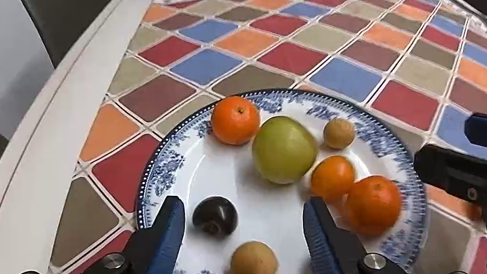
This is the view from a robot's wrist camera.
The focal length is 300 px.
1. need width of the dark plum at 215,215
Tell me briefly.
Around 1.1 in, I'd say.
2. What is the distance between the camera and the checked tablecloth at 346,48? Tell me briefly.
The camera is 15.1 in from the checked tablecloth at 346,48.
